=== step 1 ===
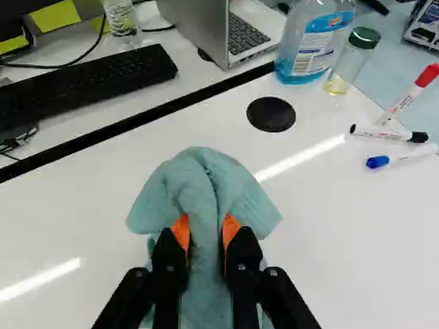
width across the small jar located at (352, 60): 41 mm
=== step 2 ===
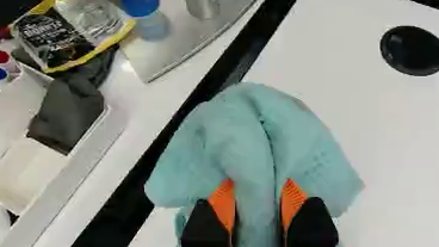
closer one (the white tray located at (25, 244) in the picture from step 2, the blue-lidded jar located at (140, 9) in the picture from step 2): the white tray
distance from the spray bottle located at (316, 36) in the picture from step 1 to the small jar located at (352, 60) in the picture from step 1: 73 mm
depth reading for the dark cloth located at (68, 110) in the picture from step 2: 334 mm
